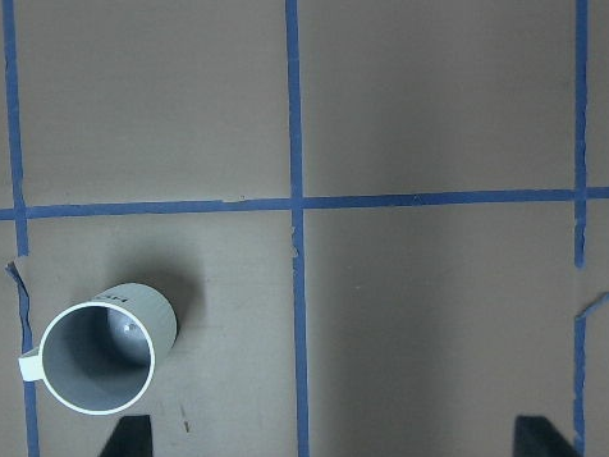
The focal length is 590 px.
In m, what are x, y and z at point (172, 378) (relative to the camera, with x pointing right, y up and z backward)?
(-0.117, -0.132, -0.521)

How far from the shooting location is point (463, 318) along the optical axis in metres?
0.518

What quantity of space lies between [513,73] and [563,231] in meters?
0.140

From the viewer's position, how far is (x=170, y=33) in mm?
493

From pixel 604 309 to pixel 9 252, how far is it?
516 mm

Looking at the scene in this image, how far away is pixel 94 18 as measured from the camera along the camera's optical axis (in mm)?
491

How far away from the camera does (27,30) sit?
0.491 m

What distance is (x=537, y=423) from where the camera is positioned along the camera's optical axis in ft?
0.470

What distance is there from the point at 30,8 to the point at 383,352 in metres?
0.421

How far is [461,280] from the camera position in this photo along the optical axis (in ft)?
1.690

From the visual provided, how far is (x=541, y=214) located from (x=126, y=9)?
1.284ft

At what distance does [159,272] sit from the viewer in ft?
1.682

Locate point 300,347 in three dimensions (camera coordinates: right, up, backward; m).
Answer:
(-0.004, -0.104, -0.519)

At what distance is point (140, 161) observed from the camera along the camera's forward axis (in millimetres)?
503

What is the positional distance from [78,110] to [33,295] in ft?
0.543

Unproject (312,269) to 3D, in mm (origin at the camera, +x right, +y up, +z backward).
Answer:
(7, -35, -513)

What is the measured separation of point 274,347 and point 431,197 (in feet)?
0.614

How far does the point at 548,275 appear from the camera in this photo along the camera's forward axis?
1.692 ft
